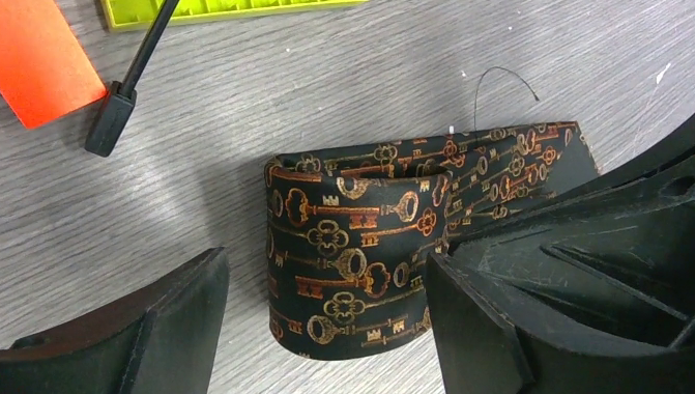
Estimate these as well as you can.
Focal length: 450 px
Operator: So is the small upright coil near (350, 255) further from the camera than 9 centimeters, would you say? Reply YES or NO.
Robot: YES
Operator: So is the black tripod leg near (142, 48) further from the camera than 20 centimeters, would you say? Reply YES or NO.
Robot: NO
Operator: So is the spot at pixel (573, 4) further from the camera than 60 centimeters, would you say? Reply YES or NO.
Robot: NO
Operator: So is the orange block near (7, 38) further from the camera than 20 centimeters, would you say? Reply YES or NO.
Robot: NO
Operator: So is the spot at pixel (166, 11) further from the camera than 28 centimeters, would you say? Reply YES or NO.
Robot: NO
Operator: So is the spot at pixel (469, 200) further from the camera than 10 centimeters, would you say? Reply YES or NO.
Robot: YES
